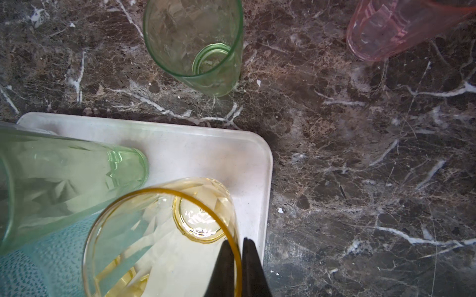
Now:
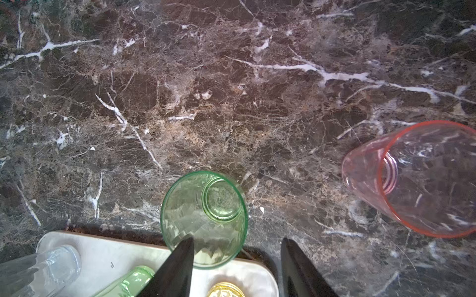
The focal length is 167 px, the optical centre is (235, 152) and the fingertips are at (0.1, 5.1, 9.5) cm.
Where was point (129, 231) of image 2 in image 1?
[115, 114]
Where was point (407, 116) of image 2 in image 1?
out of view
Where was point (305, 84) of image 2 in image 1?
out of view
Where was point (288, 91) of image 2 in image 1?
out of view
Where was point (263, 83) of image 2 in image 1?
out of view
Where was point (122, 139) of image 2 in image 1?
[105, 13]
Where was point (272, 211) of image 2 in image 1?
[269, 84]
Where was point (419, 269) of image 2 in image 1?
[420, 136]
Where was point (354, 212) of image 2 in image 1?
[357, 80]
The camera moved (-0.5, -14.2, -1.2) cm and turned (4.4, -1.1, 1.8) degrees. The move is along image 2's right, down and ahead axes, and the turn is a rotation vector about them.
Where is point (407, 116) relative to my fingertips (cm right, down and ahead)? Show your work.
Same point in image 1: out of view, so can't triangulate
Depth ≈ 21.1 cm
Right of the camera ≈ 21.7 cm
Down from the camera ≈ -4.3 cm
Offset = (right, down, depth) - fingertips = (21.7, -4.3, 21.1) - (0.1, 5.1, 9.5) = (21.6, -9.4, 11.6) cm
Between the fingers? no
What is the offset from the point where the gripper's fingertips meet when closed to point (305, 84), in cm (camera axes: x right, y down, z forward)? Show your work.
Same point in image 1: out of view, so can't triangulate
Depth ≈ 23.0 cm
Right of the camera ≈ 9.6 cm
Down from the camera ≈ -8.8 cm
Offset = (right, down, depth) - fingertips = (9.6, -8.8, 23.0) - (0.1, 5.1, 9.5) = (9.5, -13.9, 13.5) cm
Between the fingers? no
